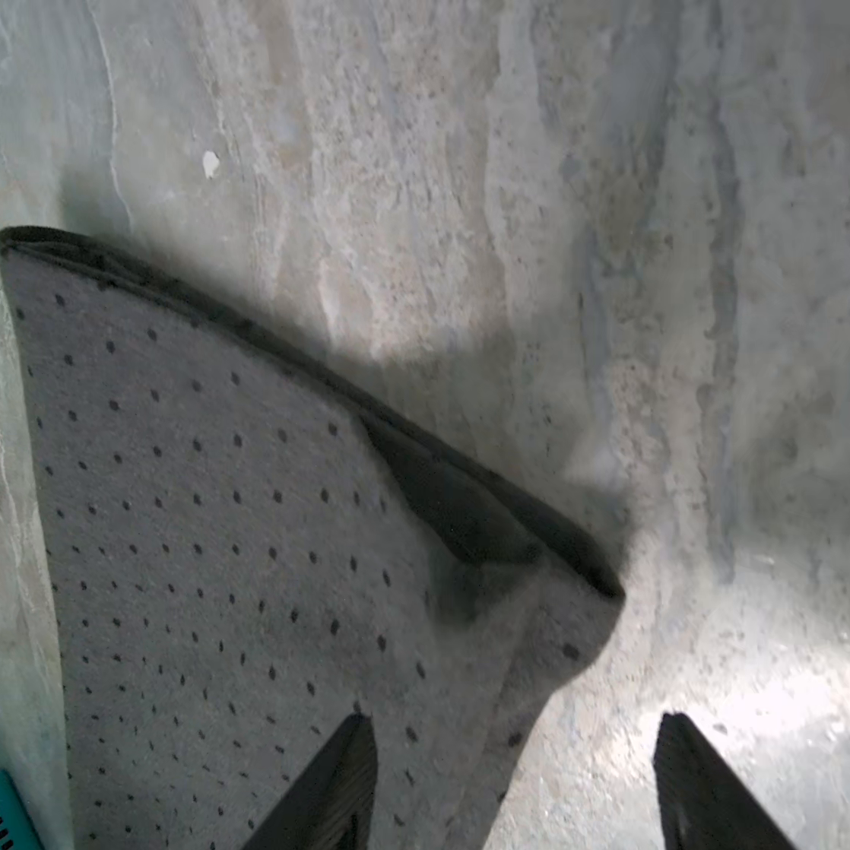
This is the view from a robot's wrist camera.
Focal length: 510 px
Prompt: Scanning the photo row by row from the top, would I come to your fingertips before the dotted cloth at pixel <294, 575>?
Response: No.

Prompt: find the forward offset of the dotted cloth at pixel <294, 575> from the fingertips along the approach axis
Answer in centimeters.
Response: 7.6 cm.

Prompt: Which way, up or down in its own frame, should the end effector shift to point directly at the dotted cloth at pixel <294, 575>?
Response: Down.

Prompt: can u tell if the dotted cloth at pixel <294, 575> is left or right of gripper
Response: Left.

